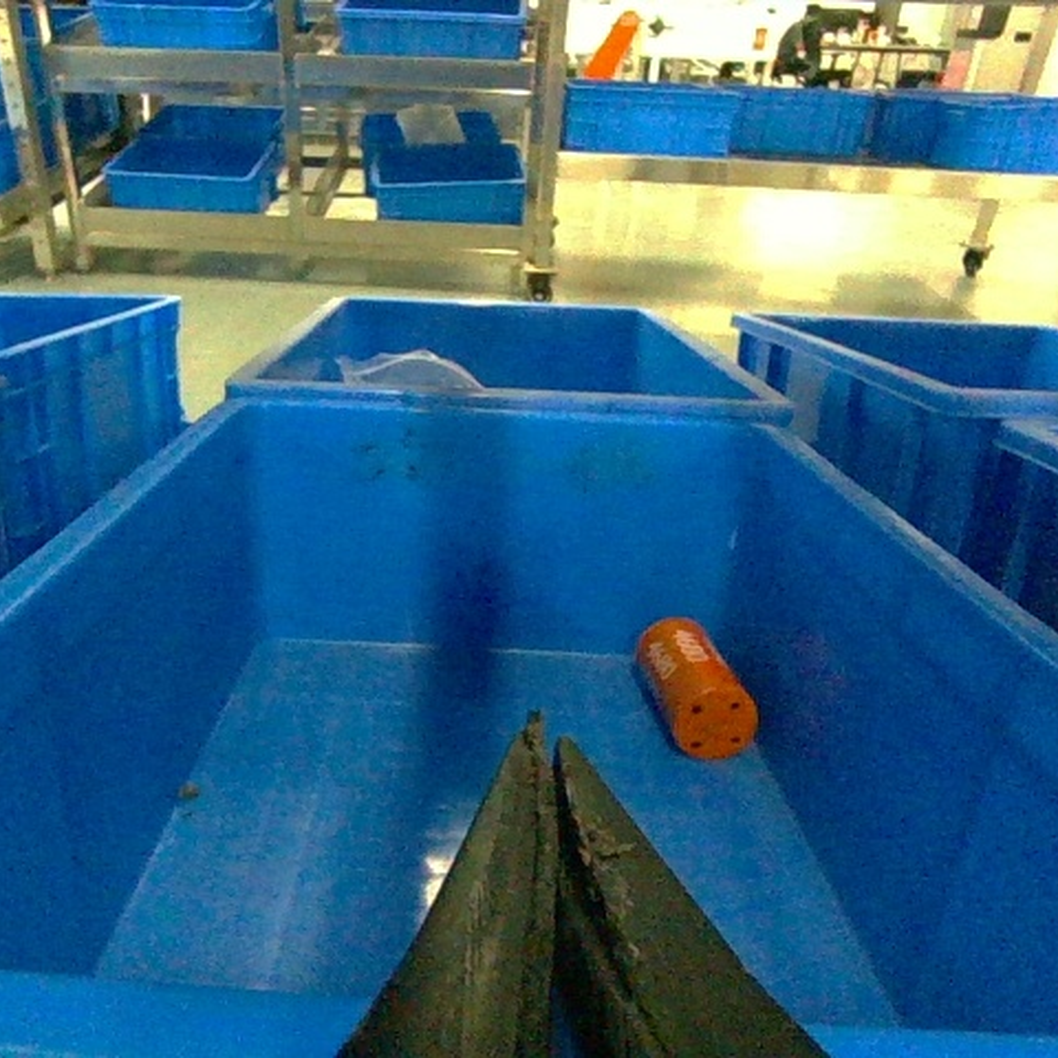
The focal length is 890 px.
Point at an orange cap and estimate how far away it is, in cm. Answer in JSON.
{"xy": [697, 686], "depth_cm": 45.0}
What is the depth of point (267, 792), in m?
0.429
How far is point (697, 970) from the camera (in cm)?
6.6
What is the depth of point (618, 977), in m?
0.066
